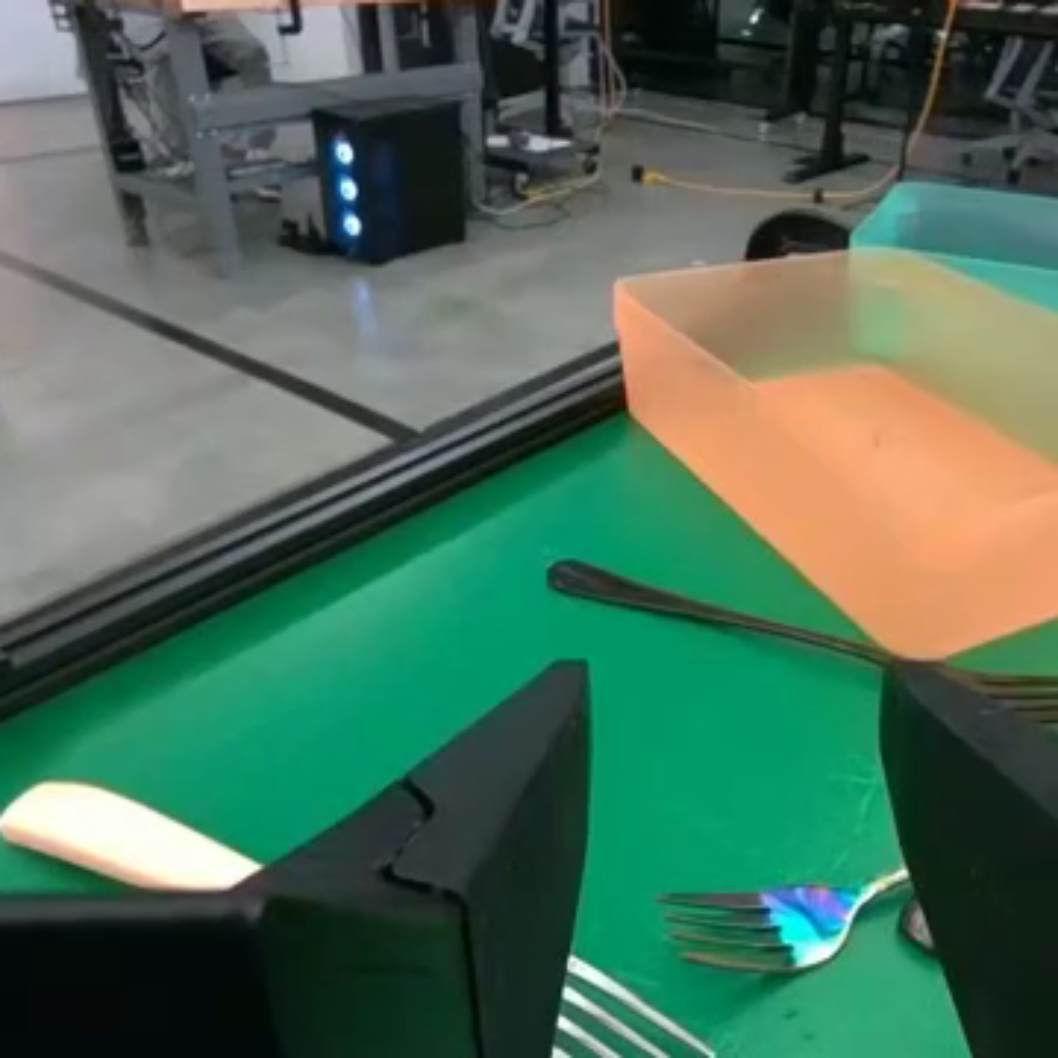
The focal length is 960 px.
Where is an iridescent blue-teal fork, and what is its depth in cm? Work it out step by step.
Location: (774, 930)
Opposite edges: (784, 888), (793, 970)
Span in the image = √((793 - 784)² + (970 - 888)²) = 82 px
Actual span ≈ 2.1 cm
Depth = focal length · actual span / span in the image = 960 · 2.1 / 82 = 24.6 cm
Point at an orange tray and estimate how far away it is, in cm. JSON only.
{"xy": [965, 454], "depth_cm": 47.6}
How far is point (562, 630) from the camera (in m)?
0.351
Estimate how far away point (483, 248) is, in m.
3.486
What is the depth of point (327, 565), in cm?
37.9
